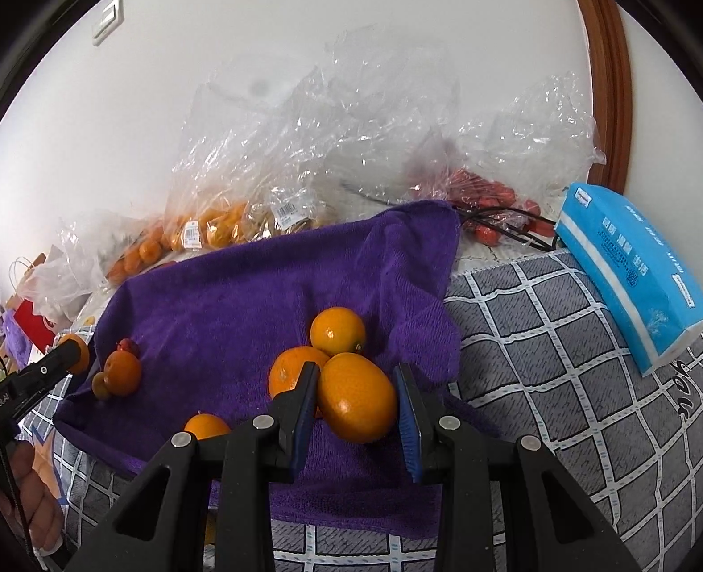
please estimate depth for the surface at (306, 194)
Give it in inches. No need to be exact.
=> Approx. 11 in.
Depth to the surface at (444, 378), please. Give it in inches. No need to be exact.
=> Approx. 4 in.
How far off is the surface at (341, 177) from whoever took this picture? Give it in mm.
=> Approx. 251 mm.
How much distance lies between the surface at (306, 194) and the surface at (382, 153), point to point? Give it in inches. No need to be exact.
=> Approx. 4 in.
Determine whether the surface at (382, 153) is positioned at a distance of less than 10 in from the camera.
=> Yes.
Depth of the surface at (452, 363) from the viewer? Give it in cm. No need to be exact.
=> Approx. 11 cm.
